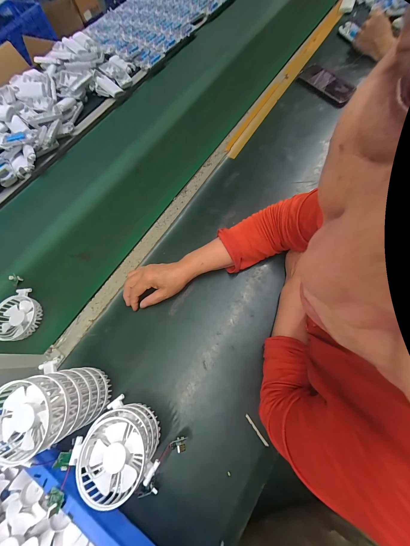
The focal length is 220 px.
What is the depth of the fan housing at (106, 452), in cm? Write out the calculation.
Edge pixels: (125, 405), (95, 510)
Actual span across the line of sight ≈ 14.4 cm
Span in pixels = sqrt((125 - 95)^2 + (510 - 405)^2) = 109 px
Distance = focal length * actual span / span in pixels = 220 * 14.4 / 109 = 29.1 cm
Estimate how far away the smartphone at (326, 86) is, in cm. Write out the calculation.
Edge pixels: (303, 69), (349, 99)
Actual span across the line of sight ≈ 17.4 cm
Span in pixels = sqrt((349 - 303)^2 + (99 - 69)^2) = 55 px
Distance = focal length * actual span / span in pixels = 220 * 17.4 / 55 = 69.6 cm
